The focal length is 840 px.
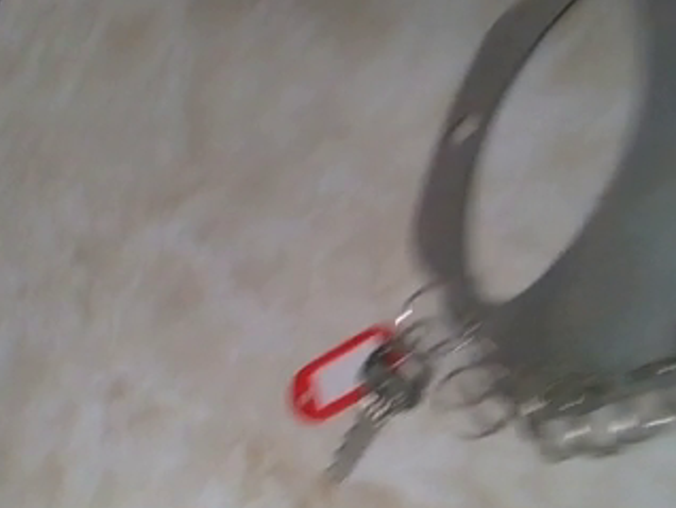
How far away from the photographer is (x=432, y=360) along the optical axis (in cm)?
27.9

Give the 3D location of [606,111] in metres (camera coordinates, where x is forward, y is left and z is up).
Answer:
(0.273, -0.085, 0.045)

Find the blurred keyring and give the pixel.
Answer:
[660,183]

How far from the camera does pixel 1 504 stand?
40.1cm

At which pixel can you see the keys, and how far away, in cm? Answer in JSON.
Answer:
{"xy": [345, 375], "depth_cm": 29.9}

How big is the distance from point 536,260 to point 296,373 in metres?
0.100

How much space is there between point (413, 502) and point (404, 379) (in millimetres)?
41

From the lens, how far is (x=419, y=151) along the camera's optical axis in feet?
1.034

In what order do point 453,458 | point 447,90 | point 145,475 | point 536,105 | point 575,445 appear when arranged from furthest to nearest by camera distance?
point 145,475, point 447,90, point 536,105, point 453,458, point 575,445

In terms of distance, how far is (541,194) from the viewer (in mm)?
277

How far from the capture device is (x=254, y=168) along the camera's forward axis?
14.67 inches

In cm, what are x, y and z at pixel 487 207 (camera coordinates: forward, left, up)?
(28.8, -5.0, 1.6)

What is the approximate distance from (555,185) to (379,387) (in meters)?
0.089

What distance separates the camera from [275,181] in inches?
14.18

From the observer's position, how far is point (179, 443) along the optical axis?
33.8 centimetres

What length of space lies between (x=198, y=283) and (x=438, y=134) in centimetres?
12.6

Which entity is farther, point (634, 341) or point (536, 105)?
point (536, 105)

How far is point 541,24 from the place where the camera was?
30.2 centimetres
